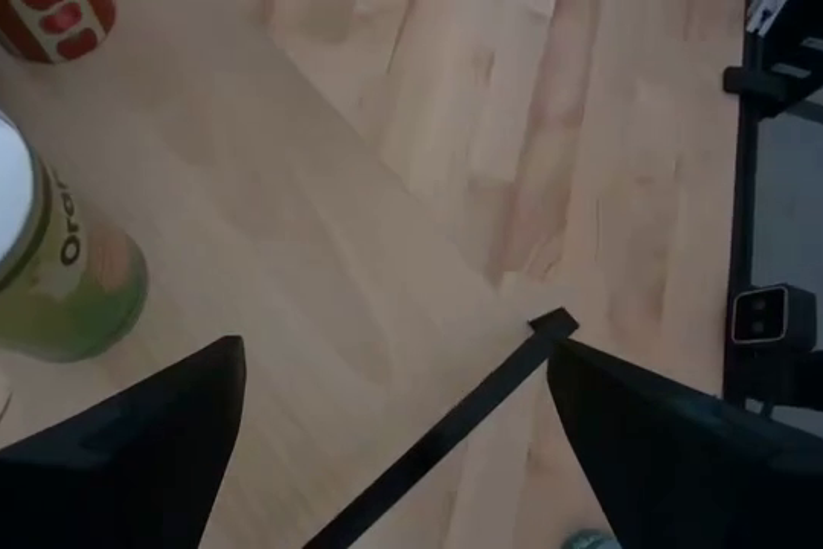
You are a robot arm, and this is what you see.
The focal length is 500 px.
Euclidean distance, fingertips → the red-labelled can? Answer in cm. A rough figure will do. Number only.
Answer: 24
